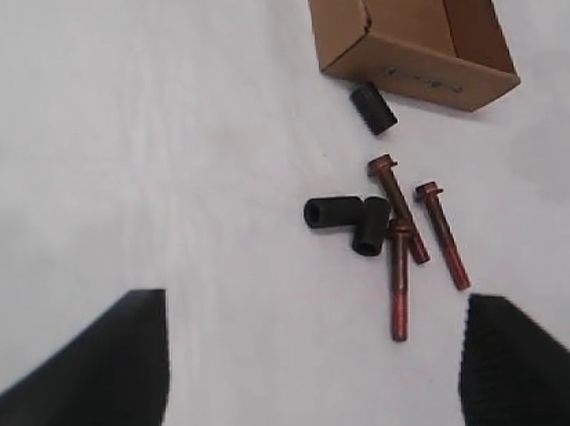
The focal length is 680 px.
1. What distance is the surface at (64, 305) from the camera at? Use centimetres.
30.8 cm
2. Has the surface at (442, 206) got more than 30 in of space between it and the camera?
No
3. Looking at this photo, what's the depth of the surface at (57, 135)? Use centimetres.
33.3 cm
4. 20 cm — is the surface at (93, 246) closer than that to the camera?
No
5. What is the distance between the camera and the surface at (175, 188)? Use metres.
0.359 m
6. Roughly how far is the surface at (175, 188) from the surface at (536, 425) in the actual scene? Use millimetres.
288 mm
